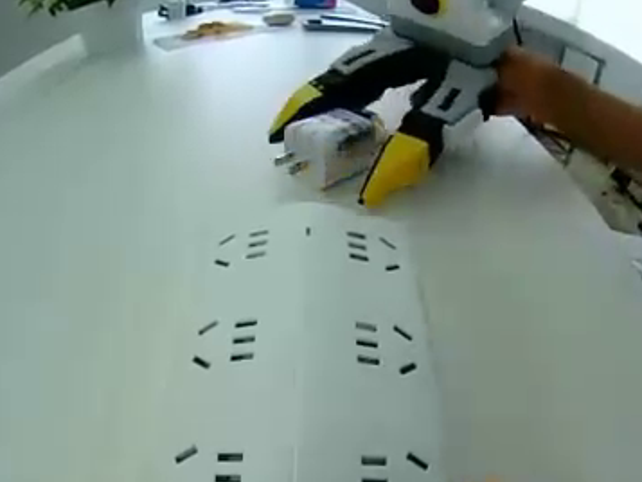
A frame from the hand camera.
Q1. Where along the depth axis is point (40, 360), counting from the camera?
A: 0.135 metres
B: 0.272 metres
A1. A

Q2. Give an estimate of the distance between point (597, 322) and point (26, 107).
A: 1.020 metres
B: 0.723 metres
C: 1.438 metres
D: 2.029 metres
A2. B

Q3. Estimate the camera's range to point (567, 243).
A: 0.620 metres
B: 0.368 metres
C: 0.219 metres
A3. C

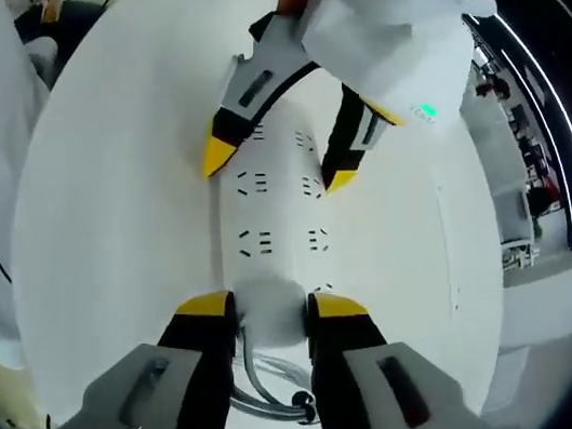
Q4. Where along the depth axis is point (345, 59), counting from the camera?
A: 0.059 metres
B: 0.115 metres
A4. A

Q5. Give an estimate of the distance between point (333, 184) and point (165, 66).
A: 0.217 metres
B: 0.057 metres
C: 0.423 metres
D: 0.111 metres
A5. A

Q6. Estimate the camera's range to point (165, 66).
A: 0.184 metres
B: 0.276 metres
A6. A

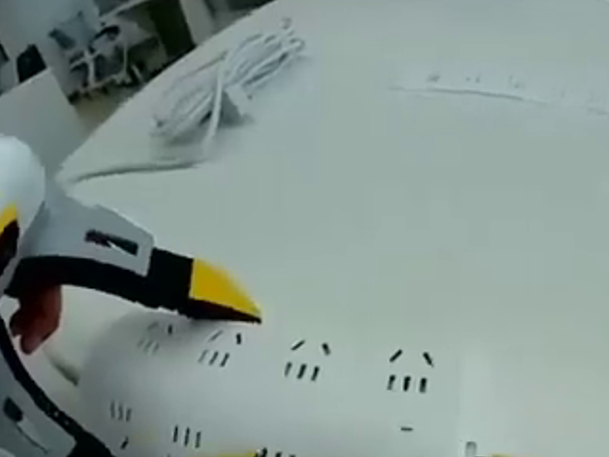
Q7. Where along the depth axis is point (378, 433), counting from the camera?
A: 0.076 metres
B: 0.282 metres
C: 0.147 metres
D: 0.040 metres
A7. C

Q8. Give an estimate of the distance between point (378, 433) and point (583, 295).
A: 0.031 metres
B: 0.064 metres
C: 0.272 metres
D: 0.132 metres
A8. D

Q9. Estimate the camera's range to point (583, 295).
A: 0.082 metres
B: 0.175 metres
A9. B

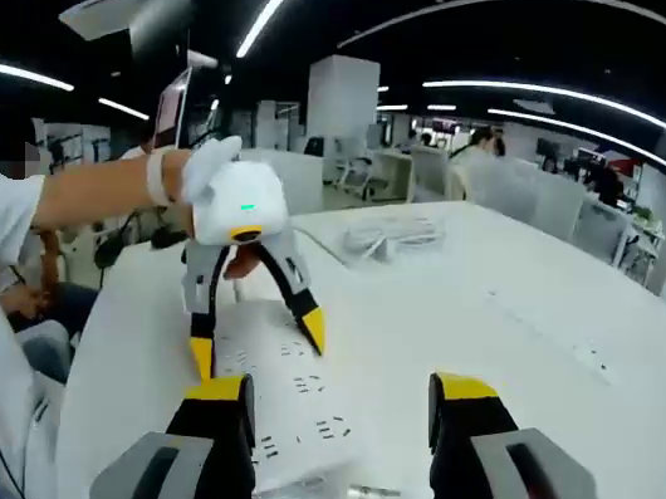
Q10. Where along the depth axis is point (205, 210), counting from the camera?
A: 0.180 metres
B: 0.377 metres
A10. A

Q11. Give an estimate of the distance between point (317, 441) and point (205, 210).
A: 0.188 metres
B: 0.133 metres
C: 0.266 metres
D: 0.094 metres
A11. A

Q12. Estimate the camera's range to point (473, 93).
A: 7.550 metres
B: 3.900 metres
C: 2.014 metres
A12. B

